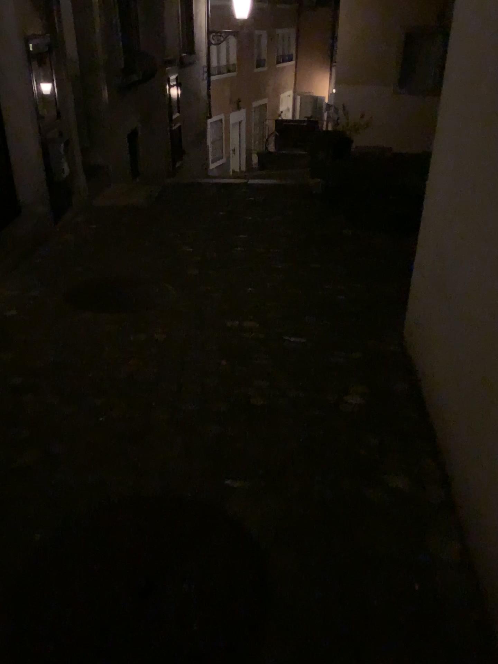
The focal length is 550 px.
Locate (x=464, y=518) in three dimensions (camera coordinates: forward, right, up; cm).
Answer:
(171, 67, -60)

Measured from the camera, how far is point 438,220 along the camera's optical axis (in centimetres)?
224

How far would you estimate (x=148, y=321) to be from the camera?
3.17 meters

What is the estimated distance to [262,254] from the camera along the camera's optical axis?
179 inches

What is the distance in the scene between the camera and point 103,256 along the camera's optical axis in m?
4.33

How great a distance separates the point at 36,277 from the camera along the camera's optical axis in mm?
3779

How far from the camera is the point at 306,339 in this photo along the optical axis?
302 centimetres

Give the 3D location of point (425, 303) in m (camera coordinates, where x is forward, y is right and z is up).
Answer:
(2.41, 0.78, 0.09)

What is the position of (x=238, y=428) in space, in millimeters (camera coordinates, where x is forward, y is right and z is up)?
(2242, -38, -422)

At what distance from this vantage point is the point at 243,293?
367 cm

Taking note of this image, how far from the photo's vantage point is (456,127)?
80.0 inches

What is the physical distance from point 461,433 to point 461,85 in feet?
4.05

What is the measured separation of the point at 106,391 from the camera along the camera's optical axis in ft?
8.05

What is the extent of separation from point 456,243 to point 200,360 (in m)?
1.35
